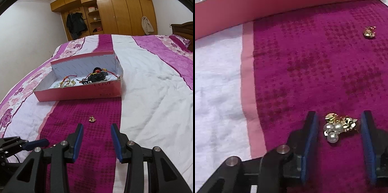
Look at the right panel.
Q1. Compared with the point at (x=387, y=153), is the pearl-and-gold earring located at (x=338, y=126) farther from the camera? Write 1 for yes and 0 for no.
A1. 1

Q2. Does the point at (x=273, y=158) lie farther from the camera than the point at (x=318, y=79)? Write 1 for yes and 0 for no.
A2. 0

Q3. From the camera's point of view, how much farther is the point at (x=293, y=26) than the point at (x=379, y=153)?
A3. Just about 9.4 cm.

Q4. camera to the point at (x=241, y=129) distance pls
A4. 12.8 cm from the camera.

Q5. What's the camera's distance to the point at (x=246, y=66)?
A5. The camera is 15.0 cm from the point at (x=246, y=66).

